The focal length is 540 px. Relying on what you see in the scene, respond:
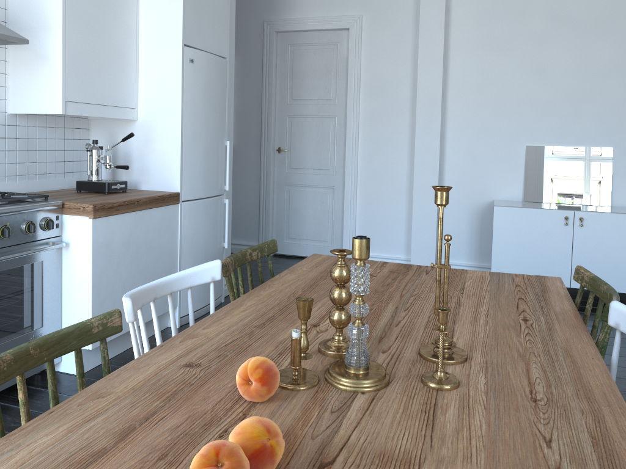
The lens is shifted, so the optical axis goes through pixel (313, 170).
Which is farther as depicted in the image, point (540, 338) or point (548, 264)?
point (548, 264)

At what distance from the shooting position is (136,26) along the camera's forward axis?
11.2 feet

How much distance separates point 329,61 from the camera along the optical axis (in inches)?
215

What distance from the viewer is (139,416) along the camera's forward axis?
97cm

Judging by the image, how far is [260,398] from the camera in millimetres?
1020

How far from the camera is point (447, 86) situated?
5047 millimetres

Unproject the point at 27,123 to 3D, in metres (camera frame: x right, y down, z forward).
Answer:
(-1.66, -0.27, 3.13)

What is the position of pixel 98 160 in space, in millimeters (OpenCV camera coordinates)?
(-1300, -58, 3266)

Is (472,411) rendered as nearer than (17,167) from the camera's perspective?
Yes

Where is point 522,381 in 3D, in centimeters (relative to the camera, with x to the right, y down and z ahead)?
(45, 45, 116)

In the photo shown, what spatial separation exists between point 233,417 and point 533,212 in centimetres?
386

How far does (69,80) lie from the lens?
115 inches

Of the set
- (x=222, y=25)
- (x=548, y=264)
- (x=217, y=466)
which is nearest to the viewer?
(x=217, y=466)

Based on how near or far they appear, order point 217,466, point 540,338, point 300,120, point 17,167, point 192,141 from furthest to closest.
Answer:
point 300,120, point 192,141, point 17,167, point 540,338, point 217,466

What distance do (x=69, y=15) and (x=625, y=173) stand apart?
4.42 metres

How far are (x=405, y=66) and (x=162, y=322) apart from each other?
3204 millimetres

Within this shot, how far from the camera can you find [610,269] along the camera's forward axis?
4.17m

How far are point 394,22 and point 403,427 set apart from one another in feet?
15.3

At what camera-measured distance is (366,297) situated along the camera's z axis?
1773 mm

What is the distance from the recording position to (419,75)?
4.93 m

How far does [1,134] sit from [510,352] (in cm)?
282

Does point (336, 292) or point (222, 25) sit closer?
point (336, 292)

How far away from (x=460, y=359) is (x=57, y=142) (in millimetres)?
2914
